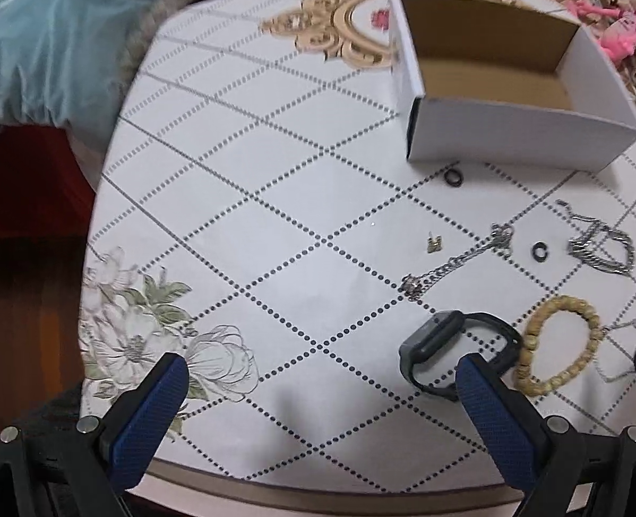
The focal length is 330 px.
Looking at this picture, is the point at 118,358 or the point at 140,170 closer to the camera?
the point at 118,358

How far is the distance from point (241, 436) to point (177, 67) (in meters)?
0.348

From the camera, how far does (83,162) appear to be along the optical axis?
0.326 metres

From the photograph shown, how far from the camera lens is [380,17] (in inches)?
10.26

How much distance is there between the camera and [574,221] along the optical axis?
0.190 metres

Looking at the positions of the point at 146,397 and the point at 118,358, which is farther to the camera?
the point at 118,358

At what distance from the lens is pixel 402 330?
192 millimetres

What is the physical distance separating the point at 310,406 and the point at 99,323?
185mm

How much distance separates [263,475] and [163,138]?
284mm

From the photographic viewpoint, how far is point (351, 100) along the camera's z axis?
0.779 ft

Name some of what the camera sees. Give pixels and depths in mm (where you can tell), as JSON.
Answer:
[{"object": "teal blanket", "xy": [26, 59]}, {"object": "black watch", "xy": [456, 351]}, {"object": "thick silver chain", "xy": [600, 245]}, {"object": "pendant", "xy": [456, 261], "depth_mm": 197}, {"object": "small gold earring", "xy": [433, 243], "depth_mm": 199}, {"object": "wooden bead bracelet", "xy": [557, 346]}]

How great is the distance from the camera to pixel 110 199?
0.818ft

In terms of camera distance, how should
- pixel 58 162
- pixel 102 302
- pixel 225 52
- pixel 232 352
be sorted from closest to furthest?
pixel 232 352 < pixel 102 302 < pixel 225 52 < pixel 58 162

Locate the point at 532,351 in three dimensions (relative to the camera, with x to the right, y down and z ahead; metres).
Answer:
(0.131, 0.057, 0.163)

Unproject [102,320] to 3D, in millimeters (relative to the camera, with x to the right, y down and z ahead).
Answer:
(-177, 51, 223)

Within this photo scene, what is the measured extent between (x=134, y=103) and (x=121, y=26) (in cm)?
12.4

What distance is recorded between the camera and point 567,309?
175 millimetres

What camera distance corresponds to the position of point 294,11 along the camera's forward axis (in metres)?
0.279
